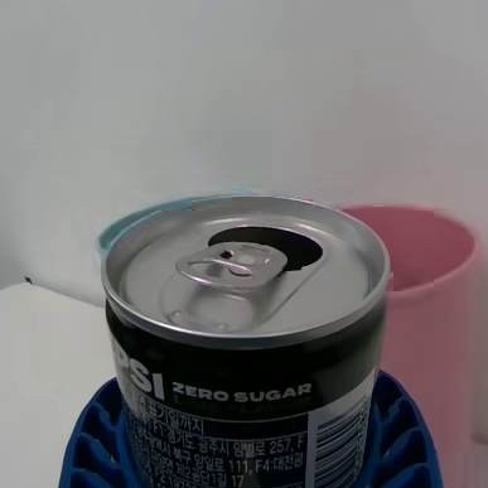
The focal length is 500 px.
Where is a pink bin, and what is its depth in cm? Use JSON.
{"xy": [429, 334], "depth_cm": 30.0}
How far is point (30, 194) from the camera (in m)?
0.84
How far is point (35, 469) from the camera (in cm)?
49.1
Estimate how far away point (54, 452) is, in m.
0.51
